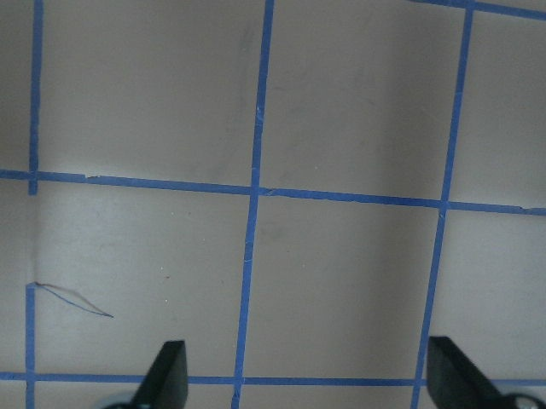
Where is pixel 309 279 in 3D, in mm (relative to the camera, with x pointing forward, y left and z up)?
(490, -43, -92)

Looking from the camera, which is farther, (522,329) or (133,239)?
(522,329)

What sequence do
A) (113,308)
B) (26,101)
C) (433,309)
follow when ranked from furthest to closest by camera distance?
(433,309) > (113,308) > (26,101)

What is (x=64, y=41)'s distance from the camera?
42.1cm

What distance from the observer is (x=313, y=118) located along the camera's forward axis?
462mm

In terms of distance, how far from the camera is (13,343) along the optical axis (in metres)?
0.460

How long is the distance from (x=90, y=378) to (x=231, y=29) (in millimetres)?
441

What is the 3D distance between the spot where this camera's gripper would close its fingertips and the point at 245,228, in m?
0.316

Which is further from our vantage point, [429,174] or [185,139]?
[429,174]

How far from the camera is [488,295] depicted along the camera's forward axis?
0.522 m

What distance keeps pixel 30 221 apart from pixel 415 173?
1.480 ft

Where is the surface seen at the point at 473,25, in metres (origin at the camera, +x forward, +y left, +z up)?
(0.468, -0.235, 0.213)

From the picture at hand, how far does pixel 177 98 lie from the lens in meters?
0.442

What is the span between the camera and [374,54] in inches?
18.09

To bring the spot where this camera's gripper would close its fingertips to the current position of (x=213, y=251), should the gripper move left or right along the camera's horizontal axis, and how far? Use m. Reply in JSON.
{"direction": "left", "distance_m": 0.084}

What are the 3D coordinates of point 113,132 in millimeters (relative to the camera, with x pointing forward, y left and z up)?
(439, 179, 80)

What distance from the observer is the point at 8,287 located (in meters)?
0.450

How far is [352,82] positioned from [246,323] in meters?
0.316

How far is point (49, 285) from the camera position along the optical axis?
455 mm

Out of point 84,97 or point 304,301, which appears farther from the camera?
point 304,301

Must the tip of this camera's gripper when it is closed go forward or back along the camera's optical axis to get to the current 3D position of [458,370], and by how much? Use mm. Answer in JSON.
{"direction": "back", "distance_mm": 41}

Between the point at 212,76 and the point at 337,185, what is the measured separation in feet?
0.626

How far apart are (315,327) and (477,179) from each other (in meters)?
0.276

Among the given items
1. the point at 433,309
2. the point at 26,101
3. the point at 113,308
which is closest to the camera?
the point at 26,101

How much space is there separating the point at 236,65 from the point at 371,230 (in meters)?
0.253

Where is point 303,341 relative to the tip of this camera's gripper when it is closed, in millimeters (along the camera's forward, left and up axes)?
(340, -24, -115)

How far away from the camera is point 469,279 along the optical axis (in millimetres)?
515
